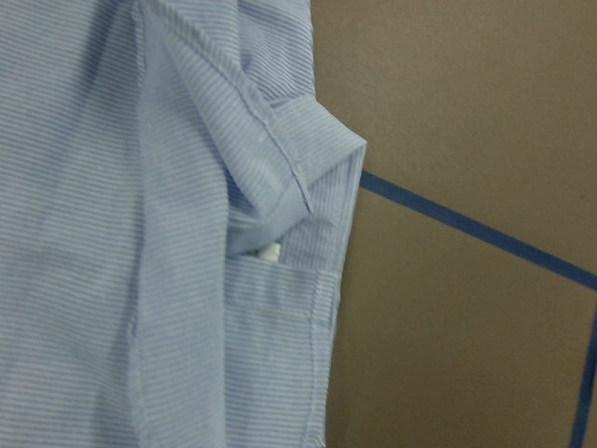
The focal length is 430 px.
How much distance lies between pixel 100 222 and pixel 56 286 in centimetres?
3.3

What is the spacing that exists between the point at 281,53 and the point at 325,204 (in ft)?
0.287

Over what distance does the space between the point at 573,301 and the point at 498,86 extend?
146 mm

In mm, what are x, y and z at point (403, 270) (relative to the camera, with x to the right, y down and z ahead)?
(60, 27, 248)

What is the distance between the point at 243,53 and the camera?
0.749 ft

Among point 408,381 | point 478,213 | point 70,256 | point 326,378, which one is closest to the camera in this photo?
point 70,256

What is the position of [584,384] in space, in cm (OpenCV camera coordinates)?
(17.9, 10.2, 27.0)

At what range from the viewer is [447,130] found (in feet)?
0.872

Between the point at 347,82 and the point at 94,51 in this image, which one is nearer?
the point at 94,51

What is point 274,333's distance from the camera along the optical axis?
0.214 metres

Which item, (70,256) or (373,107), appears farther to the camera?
(373,107)

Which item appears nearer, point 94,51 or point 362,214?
point 94,51

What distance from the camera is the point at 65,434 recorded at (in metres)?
0.184

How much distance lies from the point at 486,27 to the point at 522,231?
0.136 meters

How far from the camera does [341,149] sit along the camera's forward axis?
23.2cm

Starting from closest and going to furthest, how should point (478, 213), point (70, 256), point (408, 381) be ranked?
1. point (70, 256)
2. point (408, 381)
3. point (478, 213)

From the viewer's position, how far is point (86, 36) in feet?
0.681

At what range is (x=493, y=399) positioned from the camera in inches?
9.95

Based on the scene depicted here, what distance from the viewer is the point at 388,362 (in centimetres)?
23.9

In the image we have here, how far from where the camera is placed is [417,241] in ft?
0.827

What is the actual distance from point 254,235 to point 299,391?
0.080m

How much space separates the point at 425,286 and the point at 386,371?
0.174 feet

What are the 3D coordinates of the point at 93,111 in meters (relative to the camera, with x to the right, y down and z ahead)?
(-0.099, -0.053, 0.206)
